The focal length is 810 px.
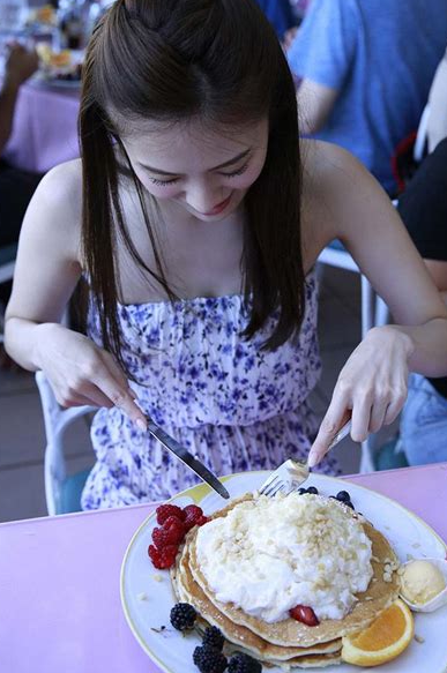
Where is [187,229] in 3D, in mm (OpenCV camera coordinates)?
(-57, -172, 1291)

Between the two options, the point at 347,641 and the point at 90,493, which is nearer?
the point at 347,641

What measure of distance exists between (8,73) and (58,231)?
4.58ft

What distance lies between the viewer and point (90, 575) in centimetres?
93

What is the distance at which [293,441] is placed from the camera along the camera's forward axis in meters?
1.41

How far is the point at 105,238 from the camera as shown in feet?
4.01

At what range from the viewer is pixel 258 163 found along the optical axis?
107cm

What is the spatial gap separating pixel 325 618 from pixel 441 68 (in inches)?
68.3

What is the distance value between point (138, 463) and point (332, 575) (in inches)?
22.4

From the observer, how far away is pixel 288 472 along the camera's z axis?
3.31 feet

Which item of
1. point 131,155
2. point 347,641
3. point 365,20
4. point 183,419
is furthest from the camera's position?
point 365,20

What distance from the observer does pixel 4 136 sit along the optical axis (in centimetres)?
240

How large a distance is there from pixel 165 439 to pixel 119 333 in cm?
32

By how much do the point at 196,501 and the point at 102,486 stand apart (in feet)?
1.29

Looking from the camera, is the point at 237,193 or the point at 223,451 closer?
the point at 237,193

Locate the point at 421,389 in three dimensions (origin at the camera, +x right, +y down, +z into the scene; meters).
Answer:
(0.38, 0.10, 1.56)

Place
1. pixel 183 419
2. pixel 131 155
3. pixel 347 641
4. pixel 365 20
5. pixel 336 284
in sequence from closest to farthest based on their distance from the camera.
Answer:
pixel 347 641 → pixel 131 155 → pixel 183 419 → pixel 365 20 → pixel 336 284

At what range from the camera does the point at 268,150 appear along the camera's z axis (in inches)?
46.0

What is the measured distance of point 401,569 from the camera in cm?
91

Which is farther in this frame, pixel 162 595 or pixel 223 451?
pixel 223 451

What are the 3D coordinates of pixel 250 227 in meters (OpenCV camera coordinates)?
(0.04, -0.17, 1.26)

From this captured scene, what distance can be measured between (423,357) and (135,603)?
0.58 metres

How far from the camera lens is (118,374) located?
1.07 m
